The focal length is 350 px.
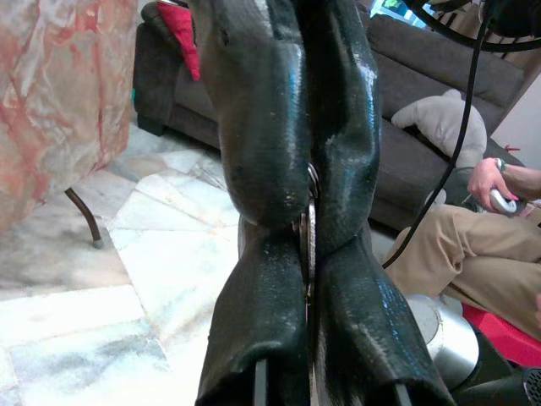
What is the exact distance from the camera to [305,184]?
62mm

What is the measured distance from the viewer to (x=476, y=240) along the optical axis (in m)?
0.76

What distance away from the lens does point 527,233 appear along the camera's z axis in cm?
78.9

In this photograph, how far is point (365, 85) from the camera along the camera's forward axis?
0.236ft

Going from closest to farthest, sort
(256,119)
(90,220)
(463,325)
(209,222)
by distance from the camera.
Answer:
(256,119)
(463,325)
(90,220)
(209,222)

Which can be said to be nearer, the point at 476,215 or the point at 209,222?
the point at 476,215

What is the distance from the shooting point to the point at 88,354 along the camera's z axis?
0.75m

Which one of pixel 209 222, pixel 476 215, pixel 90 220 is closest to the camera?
pixel 476 215

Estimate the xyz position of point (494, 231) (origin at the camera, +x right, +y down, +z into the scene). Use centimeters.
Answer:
(50.5, 4.9, 77.4)

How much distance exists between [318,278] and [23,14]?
70.0cm

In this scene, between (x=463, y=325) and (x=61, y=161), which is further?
(x=61, y=161)

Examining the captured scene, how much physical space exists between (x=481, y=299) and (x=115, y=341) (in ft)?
2.82

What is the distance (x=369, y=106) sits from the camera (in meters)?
0.07

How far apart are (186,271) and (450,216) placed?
720 millimetres

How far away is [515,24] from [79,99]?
78.4 cm

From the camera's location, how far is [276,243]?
0.07 metres

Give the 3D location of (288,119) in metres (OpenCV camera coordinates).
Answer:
(0.003, -0.016, 0.062)

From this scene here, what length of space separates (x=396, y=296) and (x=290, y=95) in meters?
0.04

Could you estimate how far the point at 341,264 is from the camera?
0.06 meters

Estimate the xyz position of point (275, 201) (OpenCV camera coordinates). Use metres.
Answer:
(0.000, -0.001, 0.061)

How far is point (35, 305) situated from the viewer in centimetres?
78.5

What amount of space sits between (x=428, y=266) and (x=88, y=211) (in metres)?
0.86
